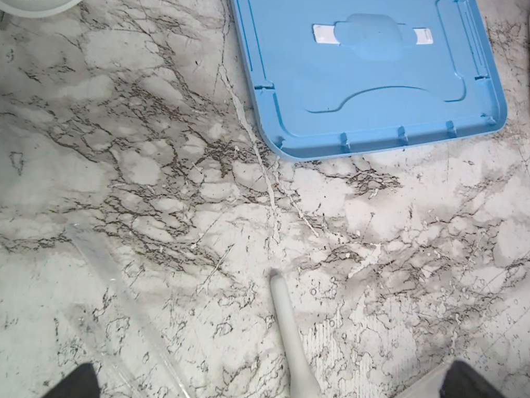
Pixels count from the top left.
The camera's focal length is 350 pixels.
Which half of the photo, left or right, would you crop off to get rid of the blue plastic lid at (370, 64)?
right
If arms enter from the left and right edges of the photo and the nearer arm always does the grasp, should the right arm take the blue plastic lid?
yes
